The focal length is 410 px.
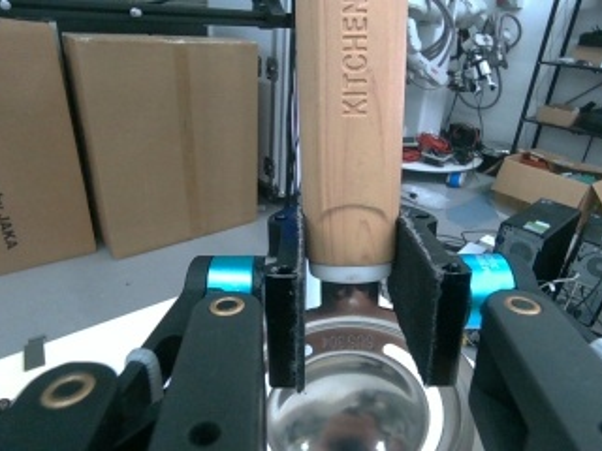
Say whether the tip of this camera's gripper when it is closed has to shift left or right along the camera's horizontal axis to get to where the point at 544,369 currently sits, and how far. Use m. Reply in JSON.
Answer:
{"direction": "right", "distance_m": 0.022}

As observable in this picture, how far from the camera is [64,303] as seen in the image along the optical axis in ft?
5.066

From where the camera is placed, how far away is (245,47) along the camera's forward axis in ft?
6.020

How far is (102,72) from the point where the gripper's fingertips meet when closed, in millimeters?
1680

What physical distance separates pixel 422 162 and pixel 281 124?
1.134 meters

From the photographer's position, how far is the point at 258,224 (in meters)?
2.204

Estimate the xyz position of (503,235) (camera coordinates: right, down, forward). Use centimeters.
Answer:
(75.5, 3.9, 151.3)

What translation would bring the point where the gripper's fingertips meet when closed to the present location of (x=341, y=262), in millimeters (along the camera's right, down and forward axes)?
(0, 3, -9)

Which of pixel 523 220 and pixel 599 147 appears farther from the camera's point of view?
pixel 599 147

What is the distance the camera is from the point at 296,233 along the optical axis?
0.093m

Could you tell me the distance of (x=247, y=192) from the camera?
2126mm

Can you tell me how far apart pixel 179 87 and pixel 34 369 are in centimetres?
145.3

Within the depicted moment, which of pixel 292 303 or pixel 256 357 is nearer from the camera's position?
pixel 256 357

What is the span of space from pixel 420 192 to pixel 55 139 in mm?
2036

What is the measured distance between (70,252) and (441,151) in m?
2.289

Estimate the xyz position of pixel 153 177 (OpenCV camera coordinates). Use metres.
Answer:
(-0.639, -0.208, 1.778)

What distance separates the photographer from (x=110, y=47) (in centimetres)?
149.7

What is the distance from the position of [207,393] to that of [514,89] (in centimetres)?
326.3

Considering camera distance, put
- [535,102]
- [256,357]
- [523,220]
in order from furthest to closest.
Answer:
[535,102] → [523,220] → [256,357]

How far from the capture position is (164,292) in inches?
64.52

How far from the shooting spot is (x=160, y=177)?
179.8cm

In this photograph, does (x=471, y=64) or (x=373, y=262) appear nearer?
(x=373, y=262)

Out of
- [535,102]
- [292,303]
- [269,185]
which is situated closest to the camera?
[292,303]

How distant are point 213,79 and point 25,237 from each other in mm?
1008

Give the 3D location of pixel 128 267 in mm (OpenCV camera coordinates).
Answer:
(-742, 183, 1771)

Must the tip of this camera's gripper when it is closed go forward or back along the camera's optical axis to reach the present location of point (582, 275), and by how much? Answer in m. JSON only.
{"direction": "forward", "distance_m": 1.337}

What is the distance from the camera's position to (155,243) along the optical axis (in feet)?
6.243
